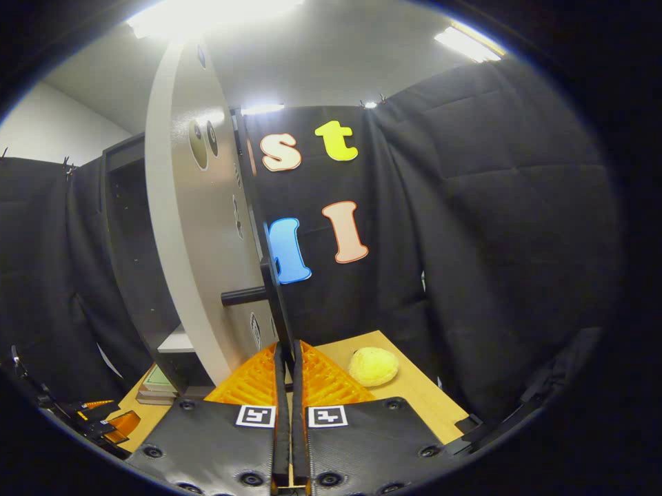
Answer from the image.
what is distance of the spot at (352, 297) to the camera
The spot at (352, 297) lies at roughly 464 mm from the camera.

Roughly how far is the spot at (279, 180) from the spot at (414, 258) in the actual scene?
The Euclidean distance from the spot at (279, 180) to the spot at (414, 258) measures 333 mm.

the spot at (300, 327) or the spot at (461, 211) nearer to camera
Between the spot at (300, 327) and the spot at (461, 211), the one closer to the camera is the spot at (461, 211).

